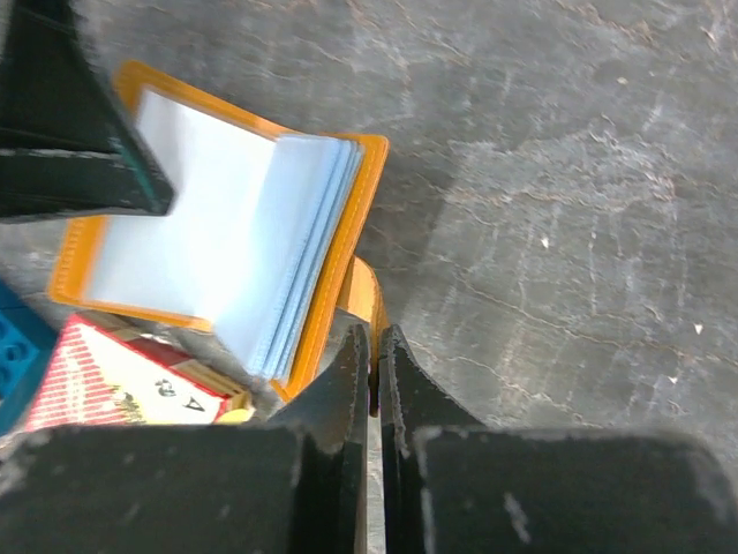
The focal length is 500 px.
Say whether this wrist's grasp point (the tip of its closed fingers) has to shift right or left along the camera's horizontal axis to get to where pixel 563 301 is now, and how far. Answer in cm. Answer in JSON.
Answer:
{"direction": "right", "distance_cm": 8.2}

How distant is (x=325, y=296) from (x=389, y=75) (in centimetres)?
11.4

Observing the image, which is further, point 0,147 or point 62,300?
point 62,300

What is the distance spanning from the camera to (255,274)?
20.5cm

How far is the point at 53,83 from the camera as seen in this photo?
155 mm

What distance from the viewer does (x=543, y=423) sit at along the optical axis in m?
0.217

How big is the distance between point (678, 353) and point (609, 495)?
0.210 metres

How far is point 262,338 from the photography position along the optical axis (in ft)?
0.602

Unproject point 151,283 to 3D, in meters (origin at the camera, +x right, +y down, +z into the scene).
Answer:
(-0.094, 0.003, 0.218)

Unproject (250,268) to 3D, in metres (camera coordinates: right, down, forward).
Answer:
(-0.049, -0.004, 0.211)

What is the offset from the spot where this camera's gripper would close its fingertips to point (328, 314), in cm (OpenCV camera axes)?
(-1.7, -0.4, 2.9)

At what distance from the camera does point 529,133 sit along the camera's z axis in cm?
21.6

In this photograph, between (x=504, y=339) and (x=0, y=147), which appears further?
(x=504, y=339)

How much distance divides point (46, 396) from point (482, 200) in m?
0.225

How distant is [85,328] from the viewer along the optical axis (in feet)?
0.776

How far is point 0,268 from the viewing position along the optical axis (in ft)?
0.885

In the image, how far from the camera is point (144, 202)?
0.203 metres

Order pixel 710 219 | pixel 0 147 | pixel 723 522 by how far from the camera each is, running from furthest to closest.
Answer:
pixel 710 219 → pixel 0 147 → pixel 723 522

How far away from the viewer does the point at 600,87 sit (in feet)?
0.690

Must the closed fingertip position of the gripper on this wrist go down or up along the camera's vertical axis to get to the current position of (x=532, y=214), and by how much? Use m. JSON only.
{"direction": "up", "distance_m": 0.045}

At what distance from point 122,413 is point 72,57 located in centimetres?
15.5

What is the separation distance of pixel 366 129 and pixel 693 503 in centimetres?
21.7

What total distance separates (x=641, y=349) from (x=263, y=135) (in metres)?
0.190

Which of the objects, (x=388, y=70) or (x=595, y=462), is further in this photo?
(x=388, y=70)

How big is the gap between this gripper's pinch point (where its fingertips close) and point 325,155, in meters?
0.073

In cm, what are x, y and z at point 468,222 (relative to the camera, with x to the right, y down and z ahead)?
(4.5, -2.4, 22.2)

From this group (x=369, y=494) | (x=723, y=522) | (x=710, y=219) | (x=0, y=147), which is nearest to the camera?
(x=723, y=522)
